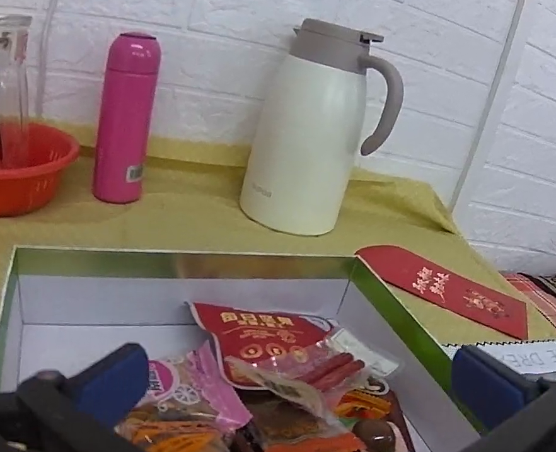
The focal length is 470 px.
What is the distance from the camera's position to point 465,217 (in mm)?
781

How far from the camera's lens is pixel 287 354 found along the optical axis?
300 mm

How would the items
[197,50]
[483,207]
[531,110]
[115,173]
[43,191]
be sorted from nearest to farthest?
[43,191]
[115,173]
[197,50]
[531,110]
[483,207]

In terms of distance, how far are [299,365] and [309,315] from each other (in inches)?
4.48

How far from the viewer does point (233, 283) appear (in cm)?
35.8

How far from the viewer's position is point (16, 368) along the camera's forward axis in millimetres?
258

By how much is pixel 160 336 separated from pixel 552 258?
0.878 metres

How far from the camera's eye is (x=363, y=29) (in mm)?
596

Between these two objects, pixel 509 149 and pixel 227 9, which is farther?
pixel 509 149

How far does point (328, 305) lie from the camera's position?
0.405 m

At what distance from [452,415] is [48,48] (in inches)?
23.08

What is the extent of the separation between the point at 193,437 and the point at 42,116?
515 millimetres

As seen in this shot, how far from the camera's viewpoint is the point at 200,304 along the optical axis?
33.8cm

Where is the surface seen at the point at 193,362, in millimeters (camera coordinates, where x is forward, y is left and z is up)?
(276, 52, -83)

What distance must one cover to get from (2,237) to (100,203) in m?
0.143

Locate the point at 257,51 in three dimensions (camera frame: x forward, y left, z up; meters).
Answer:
(0.582, 0.028, 0.227)

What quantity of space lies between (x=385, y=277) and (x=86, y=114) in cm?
42.6

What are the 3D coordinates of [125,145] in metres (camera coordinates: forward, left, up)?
(0.511, 0.174, 0.092)

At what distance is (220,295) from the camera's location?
35.8 centimetres

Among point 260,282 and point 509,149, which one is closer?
point 260,282

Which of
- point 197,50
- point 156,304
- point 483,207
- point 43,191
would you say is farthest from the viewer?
point 483,207

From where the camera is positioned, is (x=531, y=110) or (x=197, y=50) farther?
(x=531, y=110)

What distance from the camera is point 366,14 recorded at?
58.8cm
